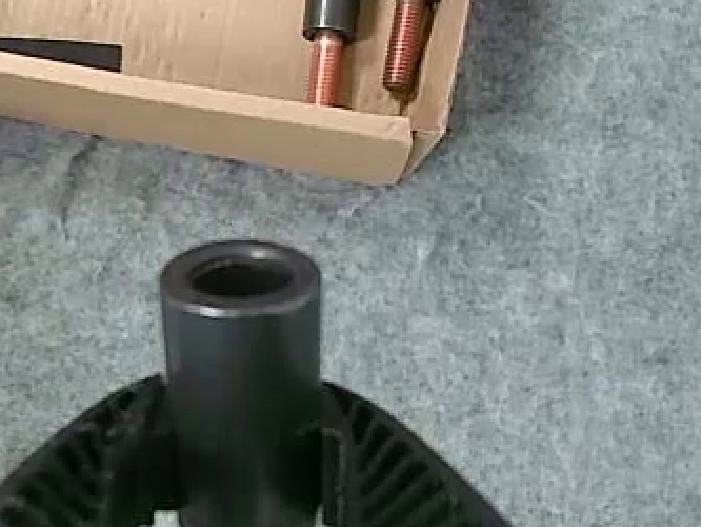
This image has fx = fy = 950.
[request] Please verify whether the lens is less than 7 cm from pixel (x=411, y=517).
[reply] No
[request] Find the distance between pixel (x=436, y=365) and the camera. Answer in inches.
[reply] 12 in
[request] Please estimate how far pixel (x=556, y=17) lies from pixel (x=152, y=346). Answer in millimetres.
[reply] 173 mm
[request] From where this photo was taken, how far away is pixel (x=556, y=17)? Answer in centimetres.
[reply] 33 cm
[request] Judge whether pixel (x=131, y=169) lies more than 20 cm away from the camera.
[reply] Yes
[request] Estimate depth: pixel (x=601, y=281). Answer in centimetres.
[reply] 32 cm
